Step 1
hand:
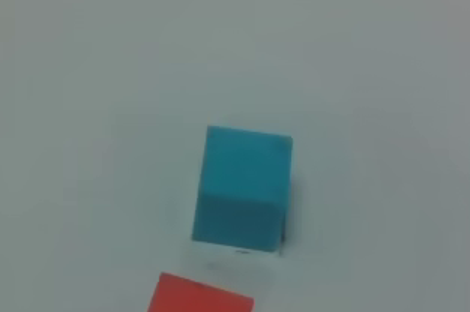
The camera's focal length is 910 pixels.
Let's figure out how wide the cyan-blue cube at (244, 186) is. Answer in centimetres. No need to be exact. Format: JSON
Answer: {"estimate_cm": 4}
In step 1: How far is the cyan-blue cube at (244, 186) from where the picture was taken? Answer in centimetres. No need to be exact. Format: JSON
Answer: {"estimate_cm": 41}
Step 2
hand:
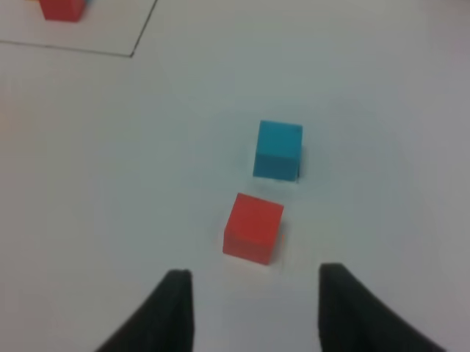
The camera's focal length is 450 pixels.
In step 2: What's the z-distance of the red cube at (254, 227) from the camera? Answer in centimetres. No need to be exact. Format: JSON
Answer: {"estimate_cm": 36}
